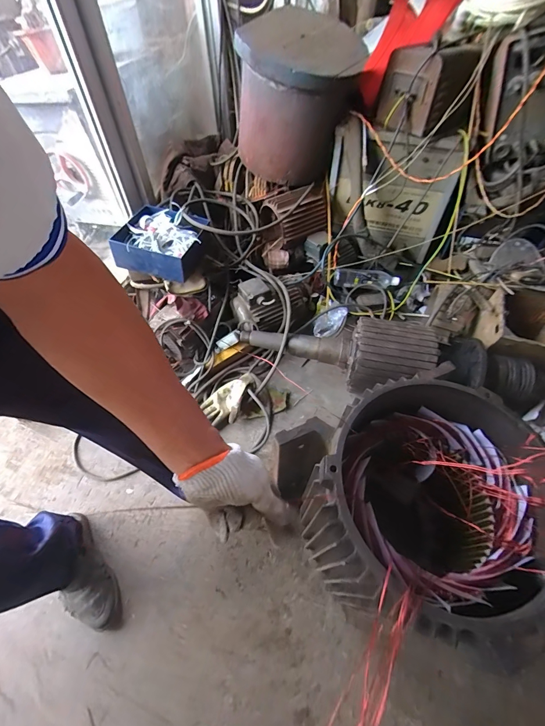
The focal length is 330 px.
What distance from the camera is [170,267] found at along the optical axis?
1.00 metres

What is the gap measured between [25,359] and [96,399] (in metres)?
0.19

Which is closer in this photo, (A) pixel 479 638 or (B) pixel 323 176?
(A) pixel 479 638

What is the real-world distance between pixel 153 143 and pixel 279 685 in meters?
1.71

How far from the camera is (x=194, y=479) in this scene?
35.5 centimetres

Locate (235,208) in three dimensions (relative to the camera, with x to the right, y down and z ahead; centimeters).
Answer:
(-13.6, -56.9, 122.8)

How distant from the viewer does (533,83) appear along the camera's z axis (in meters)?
0.82

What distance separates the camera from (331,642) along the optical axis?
2.391ft

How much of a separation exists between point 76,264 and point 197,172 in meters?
1.24

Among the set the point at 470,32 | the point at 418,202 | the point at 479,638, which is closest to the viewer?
the point at 479,638

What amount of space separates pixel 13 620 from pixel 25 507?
269 mm

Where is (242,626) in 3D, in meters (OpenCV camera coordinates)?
(-0.067, 0.590, 0.746)

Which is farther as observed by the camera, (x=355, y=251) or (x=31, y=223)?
(x=355, y=251)

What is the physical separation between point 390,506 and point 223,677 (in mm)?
536

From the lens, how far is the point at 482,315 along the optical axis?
1014mm

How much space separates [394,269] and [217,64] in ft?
3.76

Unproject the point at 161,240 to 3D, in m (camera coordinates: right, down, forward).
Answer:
(-0.354, -0.391, 1.061)

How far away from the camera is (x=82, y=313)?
0.29 m

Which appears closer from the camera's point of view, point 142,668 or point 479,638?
point 479,638

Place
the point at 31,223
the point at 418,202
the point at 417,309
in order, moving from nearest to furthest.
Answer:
the point at 31,223
the point at 418,202
the point at 417,309

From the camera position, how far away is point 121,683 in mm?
693

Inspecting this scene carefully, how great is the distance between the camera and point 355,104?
105.5 centimetres

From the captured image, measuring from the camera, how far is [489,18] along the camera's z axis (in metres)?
0.81
